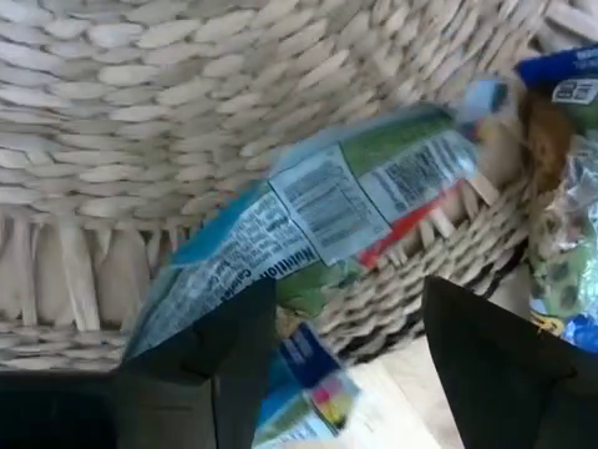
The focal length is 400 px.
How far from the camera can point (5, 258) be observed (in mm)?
108

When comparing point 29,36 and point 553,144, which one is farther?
point 553,144

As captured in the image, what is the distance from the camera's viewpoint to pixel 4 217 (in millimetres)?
105

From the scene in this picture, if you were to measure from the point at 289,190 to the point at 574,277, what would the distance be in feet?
0.340

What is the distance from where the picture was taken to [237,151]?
0.111 metres

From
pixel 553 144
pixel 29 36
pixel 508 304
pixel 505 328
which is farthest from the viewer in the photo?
pixel 508 304

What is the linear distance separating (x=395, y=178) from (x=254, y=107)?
4.3 centimetres

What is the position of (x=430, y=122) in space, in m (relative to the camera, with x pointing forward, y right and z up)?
(0.098, 0.032, 0.025)

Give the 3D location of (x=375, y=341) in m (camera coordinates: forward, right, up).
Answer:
(0.137, 0.026, -0.040)

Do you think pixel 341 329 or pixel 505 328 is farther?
pixel 341 329

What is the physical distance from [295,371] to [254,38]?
0.087 meters

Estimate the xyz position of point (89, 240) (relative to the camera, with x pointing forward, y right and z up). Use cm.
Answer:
(11.1, -5.8, -0.4)

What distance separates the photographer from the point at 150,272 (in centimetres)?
11.6

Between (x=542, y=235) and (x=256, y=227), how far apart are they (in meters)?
0.094

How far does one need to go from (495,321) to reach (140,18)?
0.105m

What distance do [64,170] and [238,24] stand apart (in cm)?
5.8

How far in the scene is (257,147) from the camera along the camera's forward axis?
11.2 centimetres

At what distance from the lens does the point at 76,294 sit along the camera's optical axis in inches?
4.50

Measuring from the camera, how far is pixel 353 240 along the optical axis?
0.319ft

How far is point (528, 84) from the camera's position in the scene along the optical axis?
120 mm

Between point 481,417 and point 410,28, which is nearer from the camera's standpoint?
point 481,417

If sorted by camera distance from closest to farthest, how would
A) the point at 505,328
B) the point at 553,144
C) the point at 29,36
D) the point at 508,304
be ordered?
the point at 505,328
the point at 29,36
the point at 553,144
the point at 508,304

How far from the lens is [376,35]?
0.360ft
